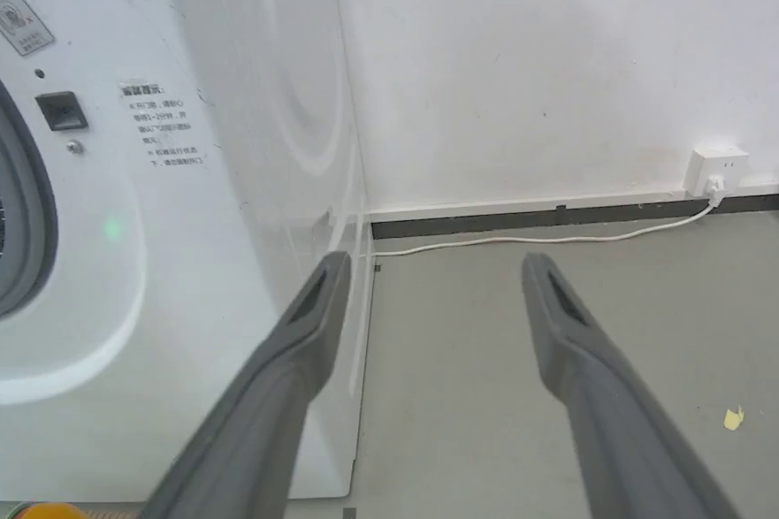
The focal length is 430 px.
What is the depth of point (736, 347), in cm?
65.3
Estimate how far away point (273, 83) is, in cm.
33.4
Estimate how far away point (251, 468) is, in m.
0.06
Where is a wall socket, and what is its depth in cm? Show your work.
Pixel: (719, 161)
Edge pixels: (687, 171), (745, 171)
Span in the image = 745 − 687 = 58 px
Actual span ≈ 11.4 cm
Distance = focal length × actual span / span in the image = 430 × 11.4 / 58 = 84.5 cm
